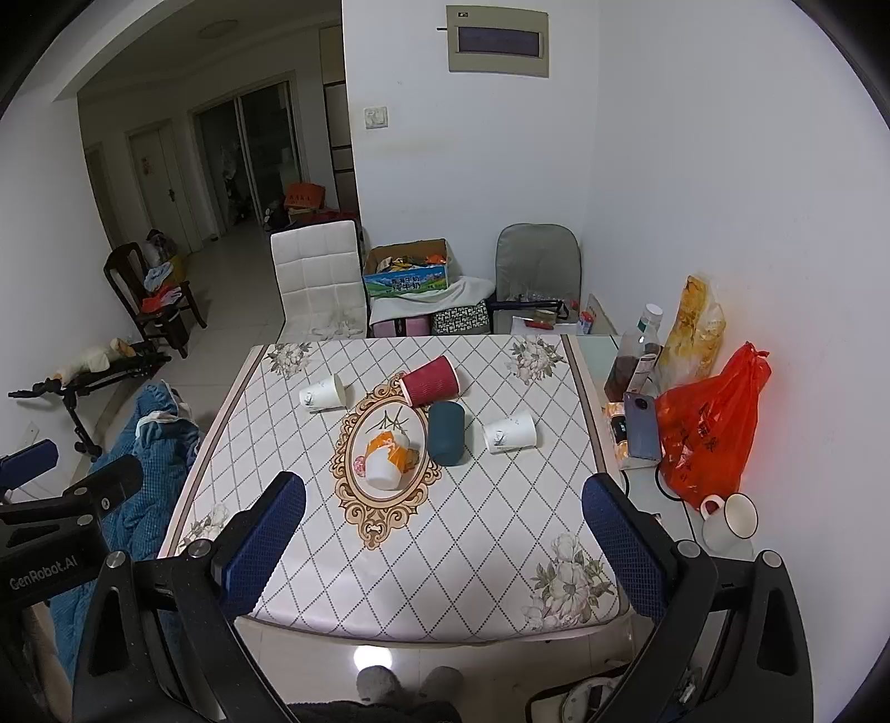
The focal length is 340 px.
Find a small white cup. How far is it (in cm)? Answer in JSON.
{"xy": [514, 432], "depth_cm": 59.3}
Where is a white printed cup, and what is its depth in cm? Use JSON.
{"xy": [326, 395], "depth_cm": 67.4}
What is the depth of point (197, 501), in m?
0.54
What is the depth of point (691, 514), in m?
0.49
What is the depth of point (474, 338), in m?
0.87
